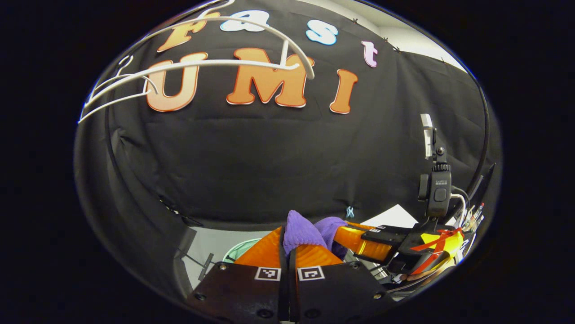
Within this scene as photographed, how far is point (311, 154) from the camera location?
0.734 m

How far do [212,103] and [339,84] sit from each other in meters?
0.589

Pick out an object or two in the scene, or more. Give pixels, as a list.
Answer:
- green hamper (241, 249)
- purple ribbed garment (300, 231)
- bare white hangers (198, 62)
- black rail (486, 136)

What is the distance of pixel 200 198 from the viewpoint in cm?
72.0

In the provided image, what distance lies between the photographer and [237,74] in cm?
44.0

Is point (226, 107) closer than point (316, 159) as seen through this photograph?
Yes

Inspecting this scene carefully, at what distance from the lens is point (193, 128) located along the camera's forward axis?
522mm

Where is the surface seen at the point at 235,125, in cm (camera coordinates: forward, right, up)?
(57.1, -21.9, 18.9)

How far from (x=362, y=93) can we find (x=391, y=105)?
0.982 ft

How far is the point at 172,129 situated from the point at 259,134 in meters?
0.425

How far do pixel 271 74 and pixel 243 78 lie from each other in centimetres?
11.5

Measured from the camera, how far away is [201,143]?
570 mm

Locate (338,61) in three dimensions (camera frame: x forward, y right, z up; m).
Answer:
(0.484, 0.250, 0.557)

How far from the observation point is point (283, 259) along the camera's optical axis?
0.080 meters

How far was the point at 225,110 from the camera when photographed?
1.727 feet

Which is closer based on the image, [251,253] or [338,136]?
[251,253]

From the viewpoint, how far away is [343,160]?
80.7 cm

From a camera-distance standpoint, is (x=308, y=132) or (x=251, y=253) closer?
(x=251, y=253)
